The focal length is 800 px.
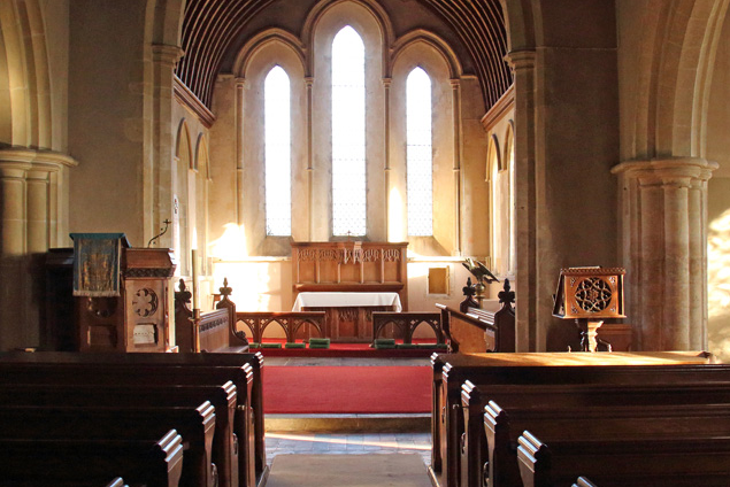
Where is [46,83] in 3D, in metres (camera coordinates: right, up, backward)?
(-2.92, 1.47, -7.43)

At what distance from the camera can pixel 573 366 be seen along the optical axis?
3959mm

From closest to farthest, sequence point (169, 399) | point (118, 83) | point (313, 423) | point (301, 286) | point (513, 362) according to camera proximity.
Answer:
1. point (169, 399)
2. point (513, 362)
3. point (313, 423)
4. point (118, 83)
5. point (301, 286)

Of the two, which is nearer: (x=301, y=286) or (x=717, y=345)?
(x=717, y=345)

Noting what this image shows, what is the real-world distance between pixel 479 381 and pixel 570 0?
18.1 ft

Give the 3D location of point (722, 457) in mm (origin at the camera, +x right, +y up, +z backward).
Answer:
(941, -564, -2071)

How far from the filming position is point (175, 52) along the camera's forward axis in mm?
8130

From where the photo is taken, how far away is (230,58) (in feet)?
50.5

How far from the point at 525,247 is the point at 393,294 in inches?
223

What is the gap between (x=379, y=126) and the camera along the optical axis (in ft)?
51.3

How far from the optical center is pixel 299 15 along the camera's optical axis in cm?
1554

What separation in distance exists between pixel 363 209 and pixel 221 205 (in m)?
2.75

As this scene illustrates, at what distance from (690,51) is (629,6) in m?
0.80

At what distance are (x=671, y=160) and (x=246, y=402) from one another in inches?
209

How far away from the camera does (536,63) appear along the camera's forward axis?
8106 millimetres

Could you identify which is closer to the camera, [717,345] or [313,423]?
[313,423]

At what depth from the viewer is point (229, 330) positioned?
1086 cm

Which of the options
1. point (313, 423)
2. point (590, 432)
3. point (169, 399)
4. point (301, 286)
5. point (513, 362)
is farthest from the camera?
point (301, 286)

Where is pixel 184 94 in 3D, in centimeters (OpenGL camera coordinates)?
(-276, 227, -1239)

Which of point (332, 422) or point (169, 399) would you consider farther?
point (332, 422)

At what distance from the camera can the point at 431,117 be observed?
52.0 ft

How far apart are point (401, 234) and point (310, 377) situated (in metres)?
7.46

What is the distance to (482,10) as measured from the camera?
1253cm
